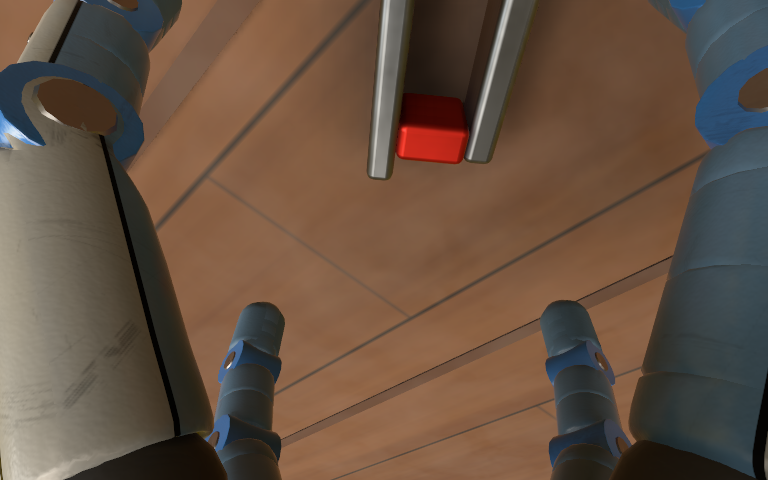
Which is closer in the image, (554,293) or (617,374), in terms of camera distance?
(554,293)

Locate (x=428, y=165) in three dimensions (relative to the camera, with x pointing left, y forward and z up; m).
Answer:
(-0.019, 0.196, 0.033)

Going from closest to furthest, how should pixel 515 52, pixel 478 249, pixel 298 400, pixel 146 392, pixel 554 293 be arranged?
1. pixel 146 392
2. pixel 515 52
3. pixel 478 249
4. pixel 554 293
5. pixel 298 400

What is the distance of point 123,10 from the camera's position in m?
0.08

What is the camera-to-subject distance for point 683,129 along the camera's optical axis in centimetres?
18.0

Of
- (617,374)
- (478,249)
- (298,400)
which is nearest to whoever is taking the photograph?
(478,249)

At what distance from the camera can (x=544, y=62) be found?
0.539ft

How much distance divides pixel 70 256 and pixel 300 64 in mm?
137

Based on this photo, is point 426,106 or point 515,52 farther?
point 426,106

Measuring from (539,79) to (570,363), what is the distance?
104 millimetres

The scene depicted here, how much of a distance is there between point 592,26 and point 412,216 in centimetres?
10.5

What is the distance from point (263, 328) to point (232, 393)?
0.03 meters

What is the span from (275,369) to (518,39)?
13.5 cm

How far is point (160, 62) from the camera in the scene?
0.554 ft

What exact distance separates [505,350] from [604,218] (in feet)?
0.37

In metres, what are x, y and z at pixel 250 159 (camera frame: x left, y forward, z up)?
(0.059, 0.196, 0.035)

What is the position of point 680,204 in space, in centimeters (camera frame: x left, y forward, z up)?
(-13.6, 20.6, 1.6)

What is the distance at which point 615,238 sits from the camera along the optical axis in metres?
0.22

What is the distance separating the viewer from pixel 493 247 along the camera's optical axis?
22.7 centimetres

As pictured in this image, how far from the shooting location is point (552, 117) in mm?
179

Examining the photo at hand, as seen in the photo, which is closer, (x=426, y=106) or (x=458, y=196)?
(x=426, y=106)

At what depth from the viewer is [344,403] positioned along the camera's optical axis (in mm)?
340

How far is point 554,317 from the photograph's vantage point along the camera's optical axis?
165 millimetres
